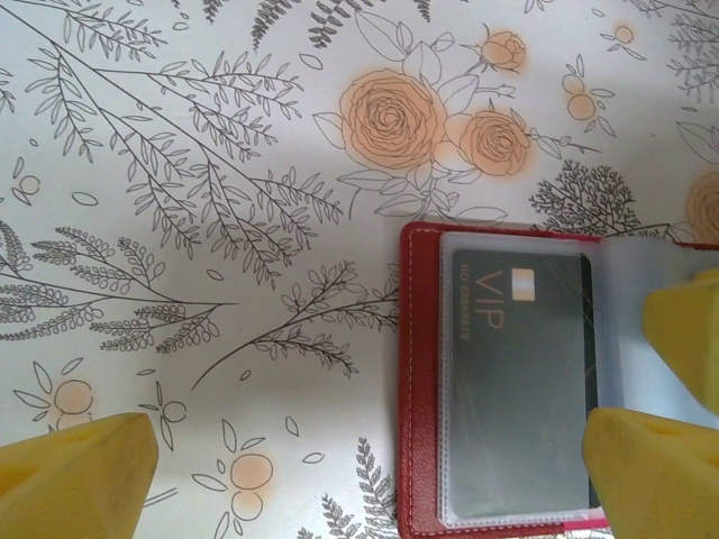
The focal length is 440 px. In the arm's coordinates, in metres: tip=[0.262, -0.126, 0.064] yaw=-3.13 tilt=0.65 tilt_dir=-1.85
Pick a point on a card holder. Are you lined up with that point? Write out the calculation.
Card holder: pixel (420, 382)
Going straight down, the gripper lands at: (338, 400)
Offset right in the image ≈ 0.026 m
Offset up in the image ≈ 0.006 m
Image right, in the arm's axes = (cos(yaw), sin(yaw)) = (cos(-3.13), sin(-3.13)) = (-1.000, -0.012)
Image up, in the arm's axes = (-sin(yaw), cos(yaw)) = (0.012, -1.000)
Move = offset right × image right + offset up × image up = 0.026 × (-1.000, -0.012) + 0.006 × (0.012, -1.000) = (-0.026, -0.006) m
New position = tip + move = (0.262, -0.126) + (-0.026, -0.006) = (0.236, -0.132) m
Distance to move = √((-0.026)² + (-0.006)²) = 0.027 m
Lined up (within 0.02 m)? 0.027 ≥ 0.02, so no
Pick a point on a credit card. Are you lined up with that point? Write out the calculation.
Credit card: pixel (522, 382)
Going straight down, the gripper lands at: (338, 400)
Offset right in the image ≈ 0.061 m
Offset up in the image ≈ 0.005 m
Image right, in the arm's axes = (cos(yaw), sin(yaw)) = (cos(-3.13), sin(-3.13)) = (-1.000, -0.012)
Image up, in the arm's axes = (-sin(yaw), cos(yaw)) = (0.012, -1.000)
Move = offset right × image right + offset up × image up = 0.061 × (-1.000, -0.012) + 0.005 × (0.012, -1.000) = (-0.061, -0.006) m
New position = tip + move = (0.262, -0.126) + (-0.061, -0.006) = (0.201, -0.132) m
Distance to move = √((-0.061)² + (-0.006)²) = 0.061 m
Lined up (within 0.02 m)? 0.061 ≥ 0.02, so no
